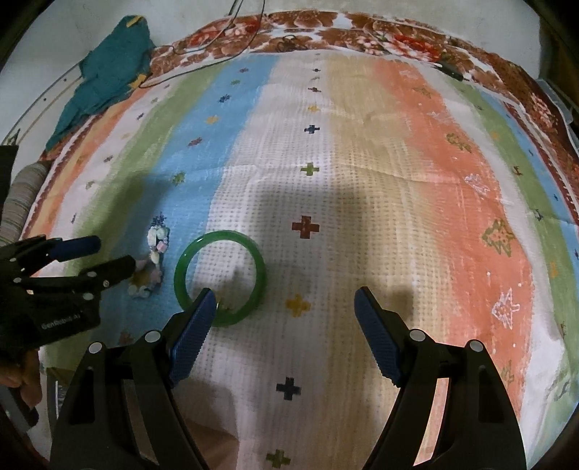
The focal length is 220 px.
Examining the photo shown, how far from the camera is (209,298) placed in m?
0.10

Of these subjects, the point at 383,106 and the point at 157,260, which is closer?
the point at 157,260

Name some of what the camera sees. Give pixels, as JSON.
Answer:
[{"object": "green bangle", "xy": [221, 277]}, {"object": "thin cable", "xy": [203, 47]}]

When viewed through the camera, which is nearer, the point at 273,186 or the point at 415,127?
the point at 273,186

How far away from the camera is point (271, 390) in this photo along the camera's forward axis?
0.385ft

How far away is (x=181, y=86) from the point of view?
0.35 m

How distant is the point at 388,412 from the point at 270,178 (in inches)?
8.17

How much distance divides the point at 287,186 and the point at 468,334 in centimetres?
19.5

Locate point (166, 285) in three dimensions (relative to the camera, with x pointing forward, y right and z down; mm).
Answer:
(161, -101, 40)

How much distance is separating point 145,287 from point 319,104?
0.931 feet

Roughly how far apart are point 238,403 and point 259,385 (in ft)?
0.07

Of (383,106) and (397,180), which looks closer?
(397,180)

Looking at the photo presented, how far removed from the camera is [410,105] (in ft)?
0.81

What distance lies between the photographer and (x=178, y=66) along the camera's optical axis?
448 millimetres

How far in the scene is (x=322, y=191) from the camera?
18.1cm

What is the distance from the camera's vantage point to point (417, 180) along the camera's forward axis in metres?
0.18

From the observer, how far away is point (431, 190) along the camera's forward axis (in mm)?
172

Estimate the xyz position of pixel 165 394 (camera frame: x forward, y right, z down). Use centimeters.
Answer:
(4.3, -3.5, 4.4)
